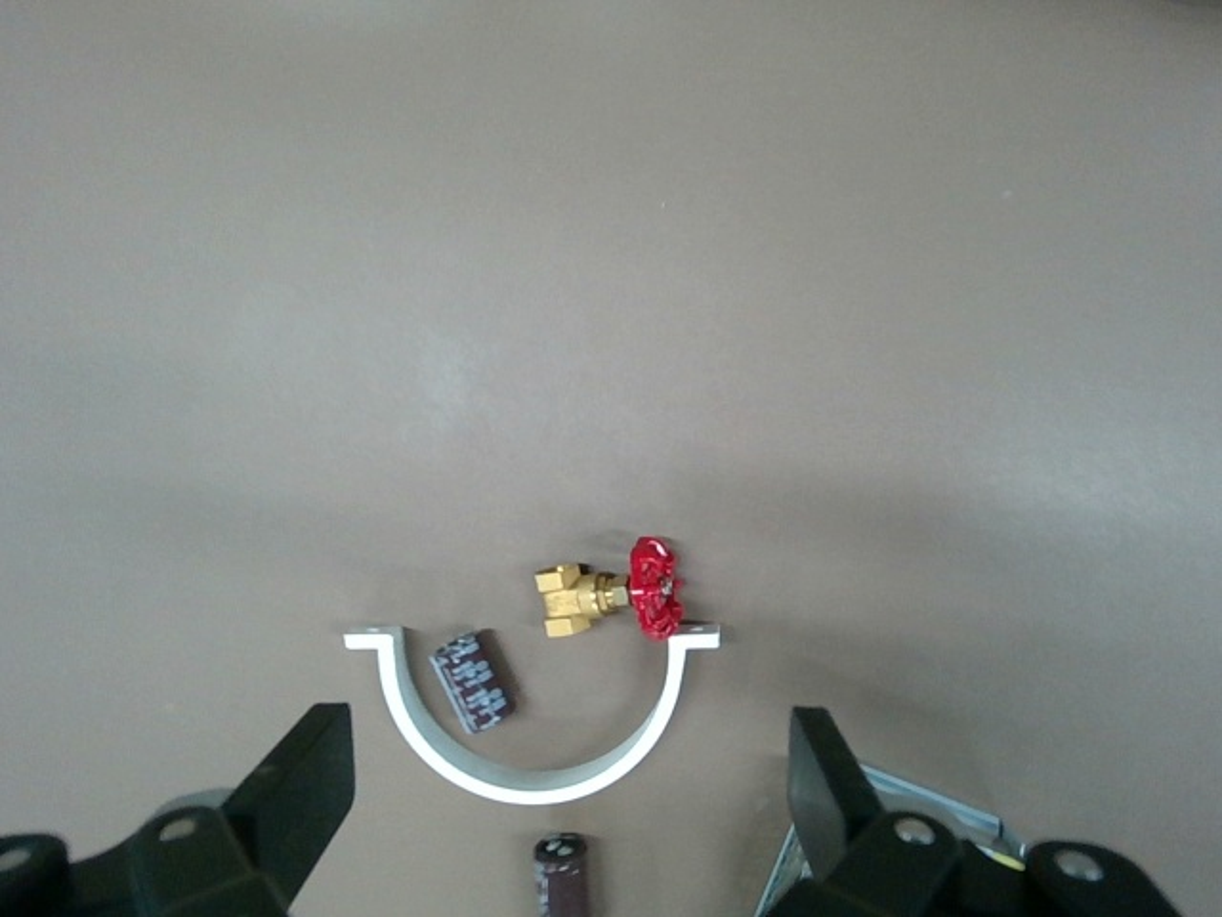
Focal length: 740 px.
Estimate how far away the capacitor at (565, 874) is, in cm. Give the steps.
Physical size: about 2.7 cm
Opposite edges: (536, 876), (587, 874)
Apparent size = sqrt((587 - 536)^2 + (876 - 874)^2) = 51 px
Depth = focal length * physical size / apparent size = 740 * 2.7 / 51 = 39.2 cm
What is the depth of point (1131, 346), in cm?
37.4
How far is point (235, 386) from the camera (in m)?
0.42
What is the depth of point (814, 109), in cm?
38.4
